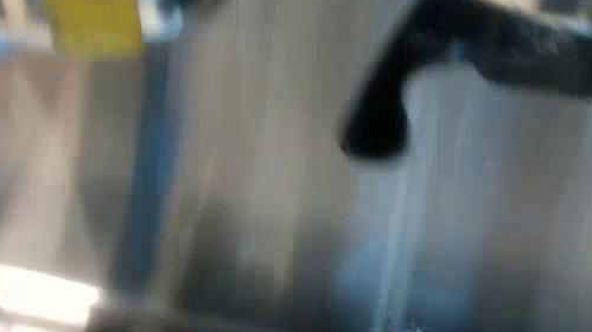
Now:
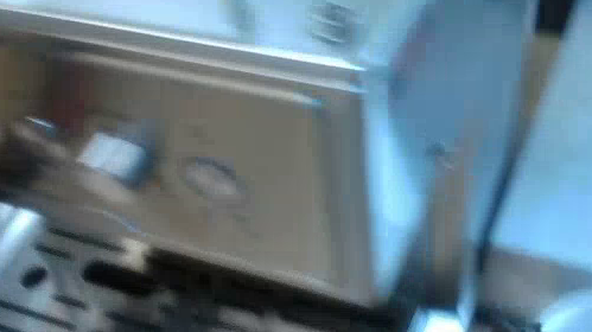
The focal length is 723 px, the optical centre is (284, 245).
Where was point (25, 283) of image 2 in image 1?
out of view
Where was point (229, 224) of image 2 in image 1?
out of view
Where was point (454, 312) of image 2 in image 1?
out of view
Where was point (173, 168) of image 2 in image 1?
out of view
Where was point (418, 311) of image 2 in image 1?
out of view
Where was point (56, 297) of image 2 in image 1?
out of view
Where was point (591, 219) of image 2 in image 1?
out of view
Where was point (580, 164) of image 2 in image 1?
out of view
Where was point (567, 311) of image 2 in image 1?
out of view
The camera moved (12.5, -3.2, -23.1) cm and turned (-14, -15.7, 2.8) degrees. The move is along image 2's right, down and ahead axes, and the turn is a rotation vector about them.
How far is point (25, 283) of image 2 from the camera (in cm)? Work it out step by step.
Match in image 1: out of view, so can't triangulate
Estimated depth ≈ 48.4 cm
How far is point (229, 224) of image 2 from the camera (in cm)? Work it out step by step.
Match in image 1: out of view, so can't triangulate
Estimated depth ≈ 23.0 cm
